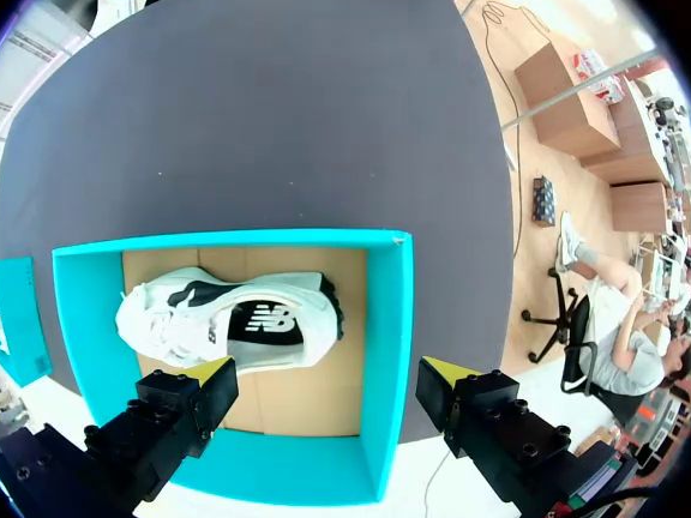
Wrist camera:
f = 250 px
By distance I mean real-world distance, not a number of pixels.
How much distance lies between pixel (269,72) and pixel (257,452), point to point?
0.543m.
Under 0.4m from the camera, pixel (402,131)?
Yes.
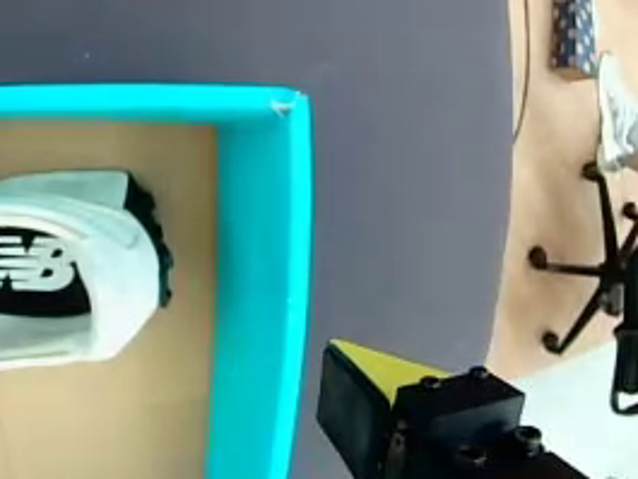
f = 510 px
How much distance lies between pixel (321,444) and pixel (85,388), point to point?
0.186m.
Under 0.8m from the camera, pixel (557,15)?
No.
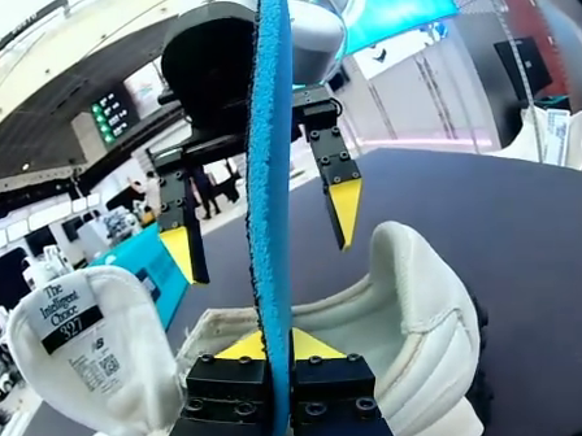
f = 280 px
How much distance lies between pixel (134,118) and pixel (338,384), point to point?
7.332m.
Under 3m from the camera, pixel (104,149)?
No.
